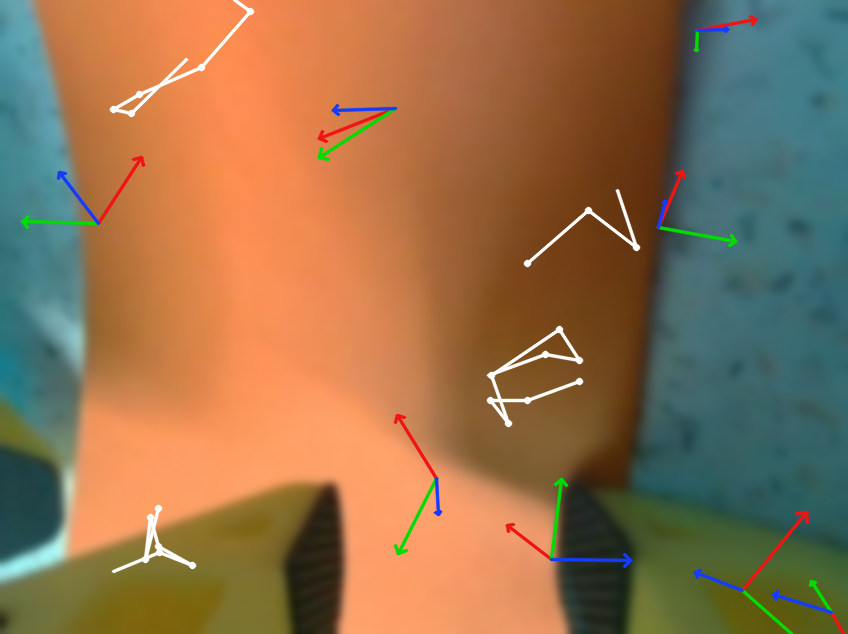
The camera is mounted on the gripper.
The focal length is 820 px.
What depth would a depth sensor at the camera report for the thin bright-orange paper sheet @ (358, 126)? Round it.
4 in.

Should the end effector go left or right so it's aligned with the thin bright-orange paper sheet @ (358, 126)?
Left.

